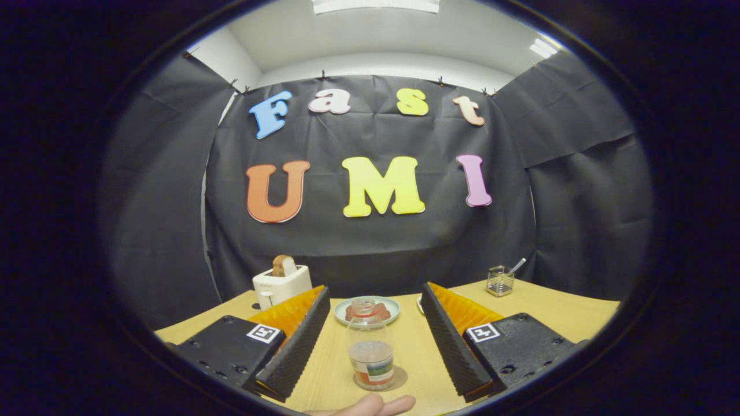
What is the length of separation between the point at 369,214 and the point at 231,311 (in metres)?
0.701

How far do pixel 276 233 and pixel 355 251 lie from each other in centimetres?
34.1

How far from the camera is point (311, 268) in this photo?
2.269ft

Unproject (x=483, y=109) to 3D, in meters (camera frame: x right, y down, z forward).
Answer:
(0.731, -0.821, 0.927)

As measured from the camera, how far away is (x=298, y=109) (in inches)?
31.93

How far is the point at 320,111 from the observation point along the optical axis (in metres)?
0.820

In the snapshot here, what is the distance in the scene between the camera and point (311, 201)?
0.743 metres

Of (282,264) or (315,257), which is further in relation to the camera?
(315,257)

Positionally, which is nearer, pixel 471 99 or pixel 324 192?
pixel 324 192

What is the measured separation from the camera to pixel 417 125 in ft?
2.831

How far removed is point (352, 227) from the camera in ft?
2.425

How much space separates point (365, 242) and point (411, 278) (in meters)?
0.258

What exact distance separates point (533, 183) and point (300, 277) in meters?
1.306

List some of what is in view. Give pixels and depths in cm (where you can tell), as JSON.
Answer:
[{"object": "toaster", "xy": [281, 284], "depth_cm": 41.8}, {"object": "small container", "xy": [500, 281], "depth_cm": 52.0}, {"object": "counter", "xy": [555, 315]}, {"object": "plate", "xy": [393, 304], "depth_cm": 53.6}, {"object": "bottle", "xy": [370, 346]}]

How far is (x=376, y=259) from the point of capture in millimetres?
722

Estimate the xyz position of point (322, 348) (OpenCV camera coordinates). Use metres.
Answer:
(-0.122, 0.353, 0.319)

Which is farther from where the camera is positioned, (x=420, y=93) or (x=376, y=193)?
(x=420, y=93)

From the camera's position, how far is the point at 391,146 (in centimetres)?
83.1
